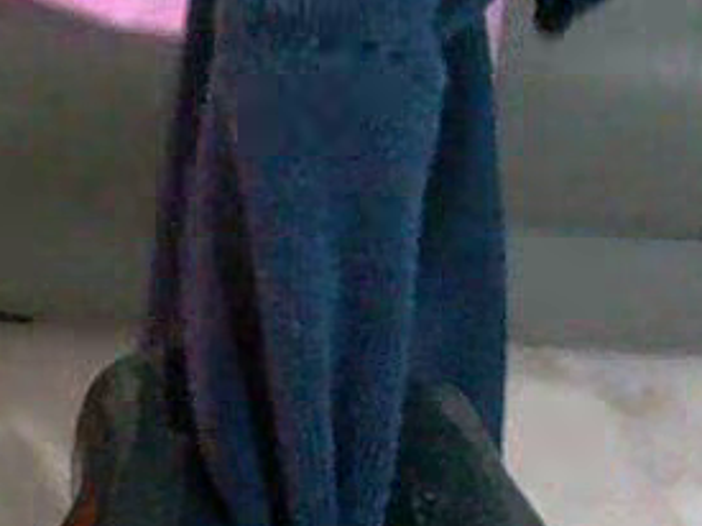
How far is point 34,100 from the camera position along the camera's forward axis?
859mm

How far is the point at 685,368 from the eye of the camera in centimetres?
110.4

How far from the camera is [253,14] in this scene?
7.2cm

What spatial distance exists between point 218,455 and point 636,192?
89.8 centimetres

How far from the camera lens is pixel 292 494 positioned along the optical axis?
0.06m

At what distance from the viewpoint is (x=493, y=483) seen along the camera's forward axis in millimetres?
67

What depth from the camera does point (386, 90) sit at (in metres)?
0.07

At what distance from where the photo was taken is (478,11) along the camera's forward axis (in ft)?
0.30

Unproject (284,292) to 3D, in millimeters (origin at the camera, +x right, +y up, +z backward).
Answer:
(-4, -2, -64)

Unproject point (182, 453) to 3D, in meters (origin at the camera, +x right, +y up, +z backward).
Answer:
(-0.011, -0.012, -0.065)

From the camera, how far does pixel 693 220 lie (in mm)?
937

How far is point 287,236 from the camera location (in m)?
0.07

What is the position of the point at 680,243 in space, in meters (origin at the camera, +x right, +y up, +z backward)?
(0.287, 0.014, -0.966)
